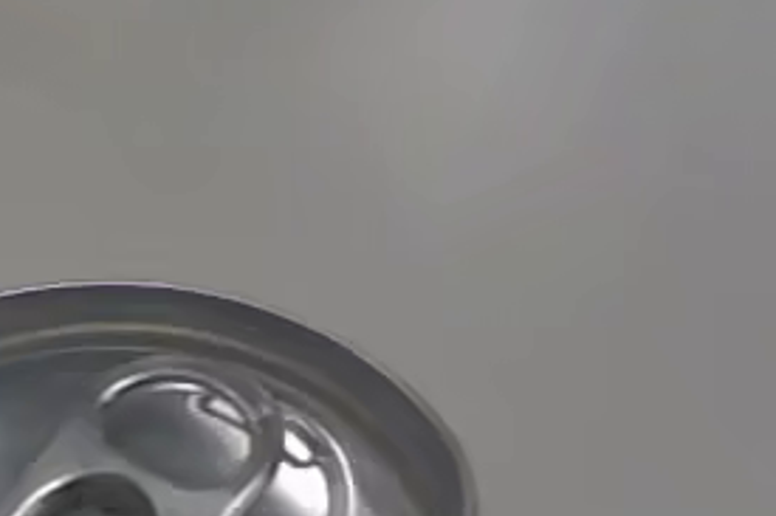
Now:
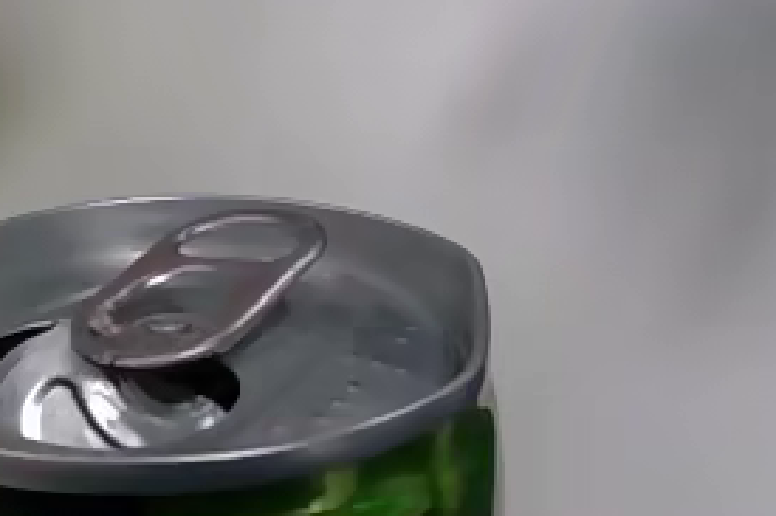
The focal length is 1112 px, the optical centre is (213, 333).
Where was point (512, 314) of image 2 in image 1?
out of view
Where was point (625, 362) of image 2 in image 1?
out of view
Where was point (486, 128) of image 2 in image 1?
out of view
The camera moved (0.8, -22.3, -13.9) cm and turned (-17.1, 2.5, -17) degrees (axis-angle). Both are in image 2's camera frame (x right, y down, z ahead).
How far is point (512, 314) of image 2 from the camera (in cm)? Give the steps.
Same point in image 1: out of view, so can't triangulate
Depth by eye ≈ 48.8 cm
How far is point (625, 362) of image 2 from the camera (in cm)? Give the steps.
Same point in image 1: out of view, so can't triangulate
Depth by eye ≈ 48.7 cm
